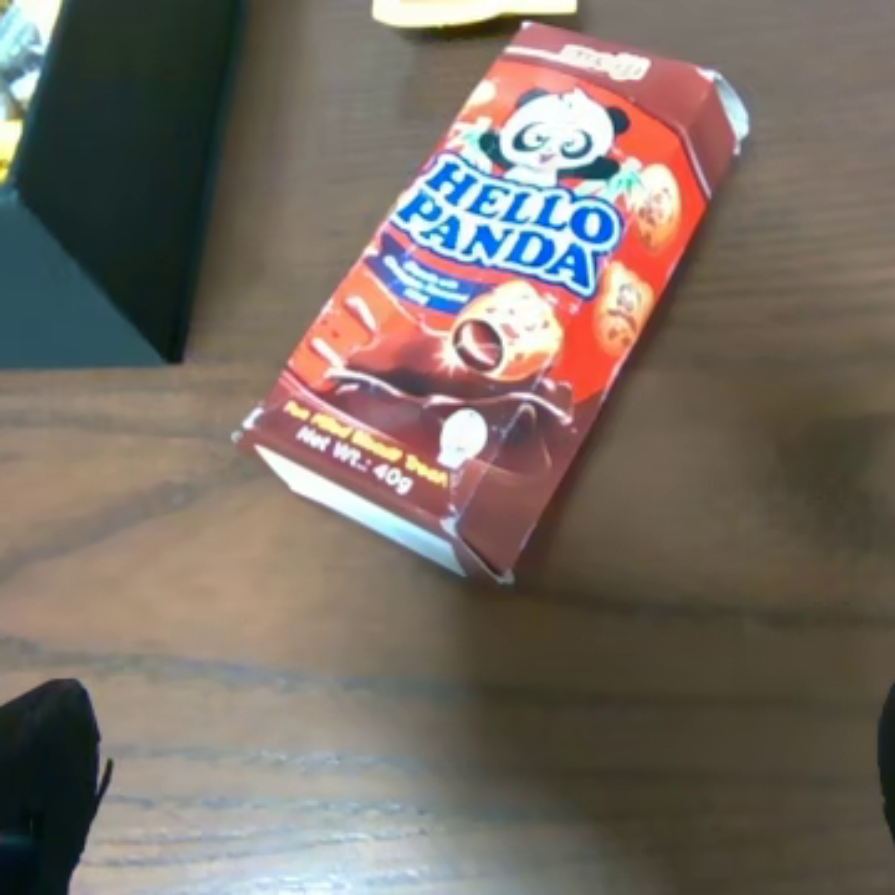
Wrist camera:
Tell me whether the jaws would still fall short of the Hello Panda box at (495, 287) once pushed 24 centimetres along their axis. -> No
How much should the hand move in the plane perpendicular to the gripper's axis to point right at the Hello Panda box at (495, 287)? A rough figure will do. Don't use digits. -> Right by zero centimetres / up by three centimetres
